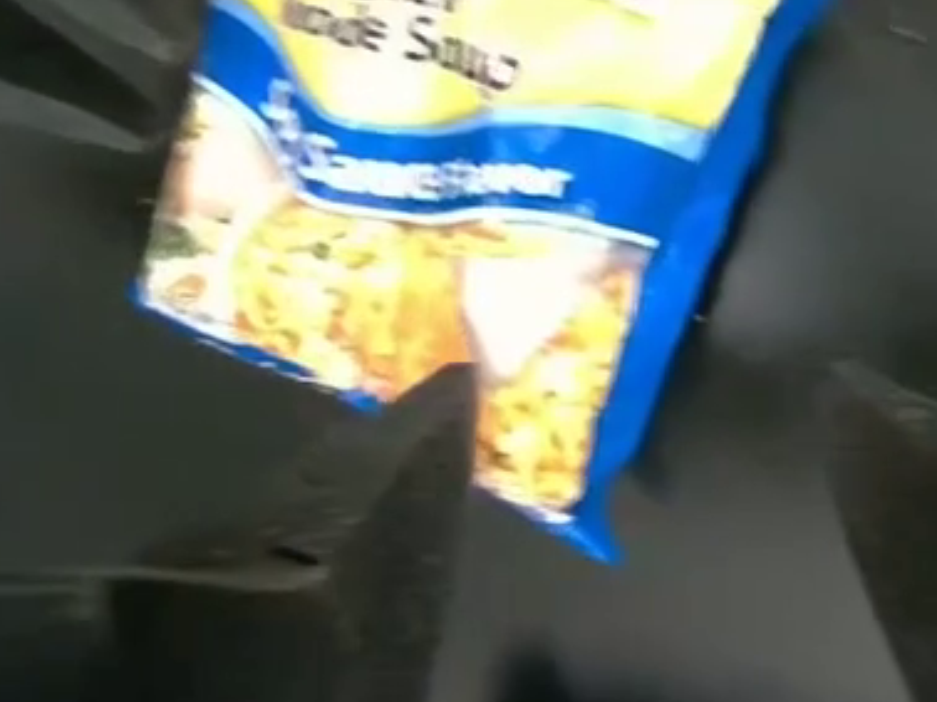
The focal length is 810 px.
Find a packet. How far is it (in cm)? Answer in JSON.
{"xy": [472, 199], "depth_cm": 14.6}
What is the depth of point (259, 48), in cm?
16.3
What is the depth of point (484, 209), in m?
0.146
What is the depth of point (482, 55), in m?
0.143
